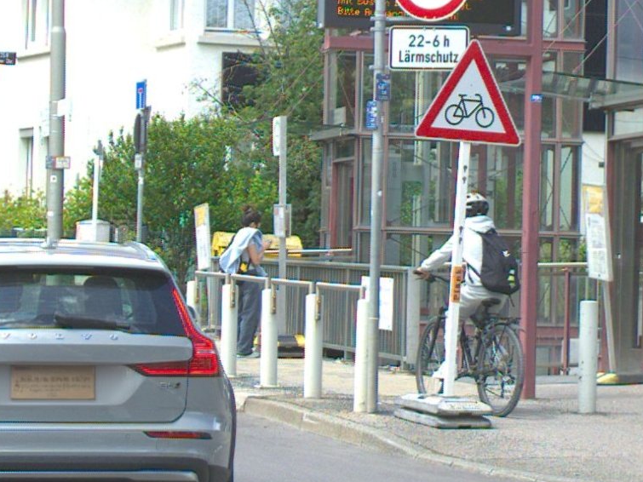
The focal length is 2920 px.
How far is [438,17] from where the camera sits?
70.7 ft

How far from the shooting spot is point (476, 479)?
18.3 metres

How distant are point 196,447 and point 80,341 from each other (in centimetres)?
71

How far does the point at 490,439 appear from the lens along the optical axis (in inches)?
799

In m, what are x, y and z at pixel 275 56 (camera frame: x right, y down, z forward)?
(-0.74, -2.95, 47.03)

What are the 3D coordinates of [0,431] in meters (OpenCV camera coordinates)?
(-1.45, 0.86, 13.16)

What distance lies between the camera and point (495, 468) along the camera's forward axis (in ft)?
61.6

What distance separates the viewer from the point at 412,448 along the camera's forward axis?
65.2 feet

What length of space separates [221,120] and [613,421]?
23507mm

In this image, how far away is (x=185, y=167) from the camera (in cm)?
4449

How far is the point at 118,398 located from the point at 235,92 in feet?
136

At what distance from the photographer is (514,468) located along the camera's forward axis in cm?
1865

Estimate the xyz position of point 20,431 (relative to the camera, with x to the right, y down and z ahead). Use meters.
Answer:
(-1.36, 0.85, 13.12)

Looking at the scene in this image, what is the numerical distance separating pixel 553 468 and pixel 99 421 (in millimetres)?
6083

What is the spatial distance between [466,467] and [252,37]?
3590cm

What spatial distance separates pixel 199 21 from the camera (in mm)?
55738

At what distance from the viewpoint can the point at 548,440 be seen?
2015 cm
